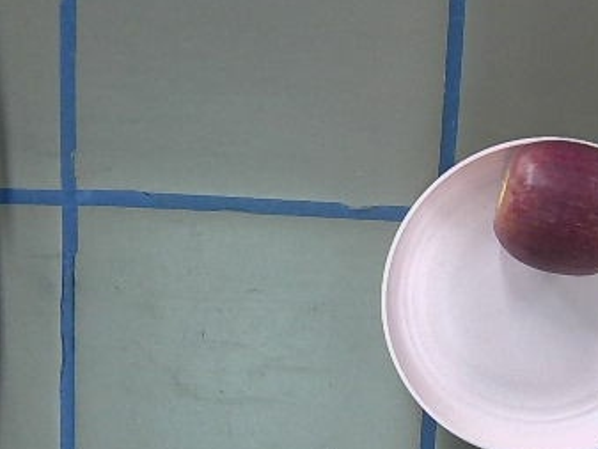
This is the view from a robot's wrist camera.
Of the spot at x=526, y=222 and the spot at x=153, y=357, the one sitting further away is the spot at x=153, y=357.
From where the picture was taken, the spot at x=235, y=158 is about 53.8 cm away.
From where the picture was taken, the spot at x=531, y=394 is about 51.2 cm away.
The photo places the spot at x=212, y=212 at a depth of 54.2 cm.
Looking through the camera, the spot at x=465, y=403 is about 51.2 cm away.
